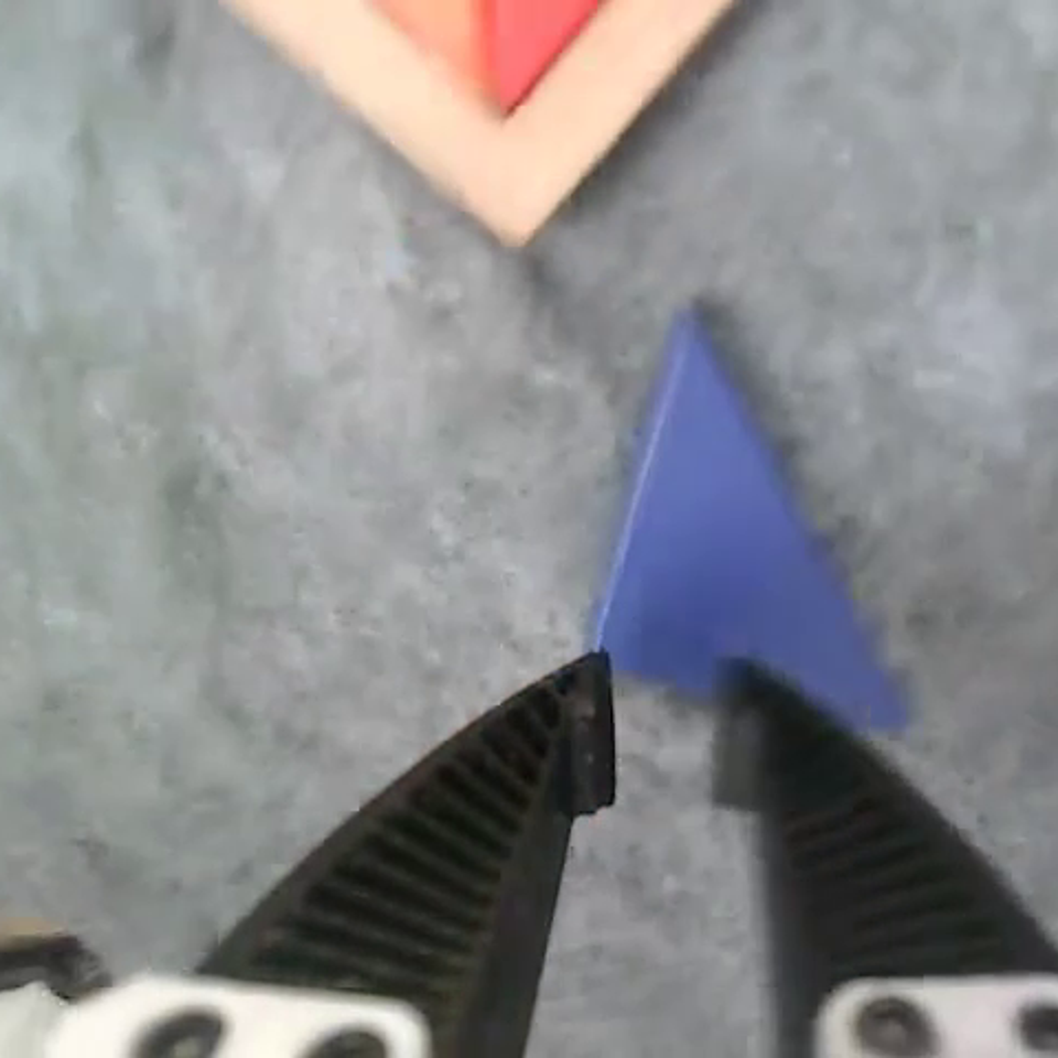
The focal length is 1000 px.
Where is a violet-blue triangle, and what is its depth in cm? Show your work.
Pixel: (721, 554)
Opposite edges: (597, 624), (799, 516)
Apparent size = √((799 − 597)² + (624 − 516)²) = 229 px
Actual size ≈ 3.0 cm
Depth = focal length × actual size ÷ apparent size = 1000 × 3.0 ÷ 229 = 13.1 cm
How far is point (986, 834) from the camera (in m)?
0.157
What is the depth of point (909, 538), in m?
0.136
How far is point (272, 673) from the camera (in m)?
0.145
